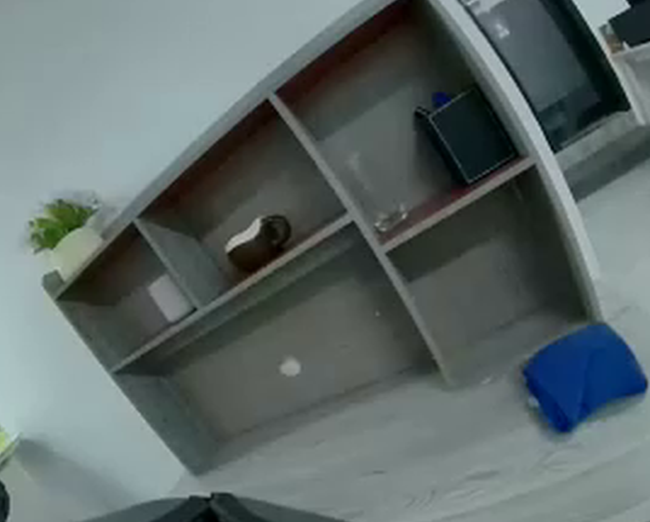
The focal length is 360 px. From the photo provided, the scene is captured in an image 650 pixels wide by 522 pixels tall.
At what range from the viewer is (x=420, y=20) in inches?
21.42

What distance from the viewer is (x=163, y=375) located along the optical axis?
82.6 centimetres

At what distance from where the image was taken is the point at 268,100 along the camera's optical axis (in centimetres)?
53.3

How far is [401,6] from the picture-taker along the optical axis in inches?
19.86

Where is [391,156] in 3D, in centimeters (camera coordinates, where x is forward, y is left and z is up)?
(64.4, -11.6, 17.7)

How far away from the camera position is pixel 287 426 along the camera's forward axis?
777 millimetres

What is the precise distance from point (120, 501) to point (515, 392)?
1.45 meters

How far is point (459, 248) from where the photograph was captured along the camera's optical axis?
0.68 metres

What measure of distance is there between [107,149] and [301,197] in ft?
1.49

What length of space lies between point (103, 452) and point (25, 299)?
2.052 feet

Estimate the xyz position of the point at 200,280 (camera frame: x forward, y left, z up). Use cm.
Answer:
(65.9, 23.1, -3.3)

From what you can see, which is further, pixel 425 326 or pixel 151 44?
pixel 151 44

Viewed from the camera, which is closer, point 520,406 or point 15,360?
point 520,406

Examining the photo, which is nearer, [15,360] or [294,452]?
[294,452]

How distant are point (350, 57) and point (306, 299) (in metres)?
0.45

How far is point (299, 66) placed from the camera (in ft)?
1.66

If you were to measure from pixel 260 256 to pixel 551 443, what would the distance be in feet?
1.65

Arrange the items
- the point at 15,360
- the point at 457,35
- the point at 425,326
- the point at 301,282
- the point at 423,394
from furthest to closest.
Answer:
the point at 15,360 > the point at 301,282 > the point at 423,394 > the point at 425,326 > the point at 457,35

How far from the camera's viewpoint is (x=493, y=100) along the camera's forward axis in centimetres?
50.8

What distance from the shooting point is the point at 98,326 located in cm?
72.6

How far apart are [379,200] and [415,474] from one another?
0.44 meters

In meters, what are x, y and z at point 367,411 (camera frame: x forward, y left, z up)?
(0.683, -0.091, -0.285)

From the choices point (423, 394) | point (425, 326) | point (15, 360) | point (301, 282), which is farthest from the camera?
point (15, 360)
